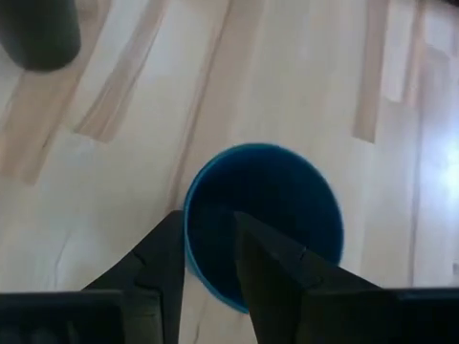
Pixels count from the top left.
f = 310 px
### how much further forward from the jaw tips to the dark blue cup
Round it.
0.08 m

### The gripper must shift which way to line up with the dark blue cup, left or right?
right

